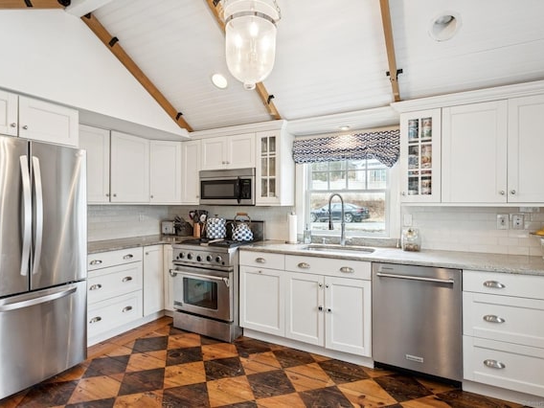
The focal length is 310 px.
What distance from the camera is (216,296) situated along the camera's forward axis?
3148mm

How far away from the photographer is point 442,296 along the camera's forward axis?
2255mm

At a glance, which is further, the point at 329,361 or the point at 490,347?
the point at 329,361

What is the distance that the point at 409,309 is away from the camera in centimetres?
237

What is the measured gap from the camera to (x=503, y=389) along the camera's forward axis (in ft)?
6.95

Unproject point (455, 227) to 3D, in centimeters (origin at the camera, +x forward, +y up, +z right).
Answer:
(280, -22, 170)

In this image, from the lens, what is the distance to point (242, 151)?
356 centimetres

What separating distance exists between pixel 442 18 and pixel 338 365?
9.22ft

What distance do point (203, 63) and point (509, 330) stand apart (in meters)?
3.29

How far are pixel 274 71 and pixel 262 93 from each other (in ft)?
0.83

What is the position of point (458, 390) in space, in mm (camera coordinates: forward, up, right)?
(2237, -1377, 1378)

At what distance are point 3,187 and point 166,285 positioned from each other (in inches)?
78.7

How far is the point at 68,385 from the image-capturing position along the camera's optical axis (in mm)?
2360

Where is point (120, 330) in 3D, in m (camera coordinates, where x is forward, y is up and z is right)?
(3.26, -1.33, -1.59)

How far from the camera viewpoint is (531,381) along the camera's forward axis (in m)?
2.00

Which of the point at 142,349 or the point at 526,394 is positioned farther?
the point at 142,349

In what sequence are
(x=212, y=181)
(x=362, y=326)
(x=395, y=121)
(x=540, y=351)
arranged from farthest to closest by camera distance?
(x=212, y=181)
(x=395, y=121)
(x=362, y=326)
(x=540, y=351)

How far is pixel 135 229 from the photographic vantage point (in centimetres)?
405

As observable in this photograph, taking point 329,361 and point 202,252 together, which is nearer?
point 329,361

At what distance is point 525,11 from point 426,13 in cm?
59

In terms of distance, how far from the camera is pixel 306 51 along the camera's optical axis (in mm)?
2582

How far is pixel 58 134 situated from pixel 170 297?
2076mm

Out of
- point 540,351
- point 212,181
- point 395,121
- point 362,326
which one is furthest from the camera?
point 212,181
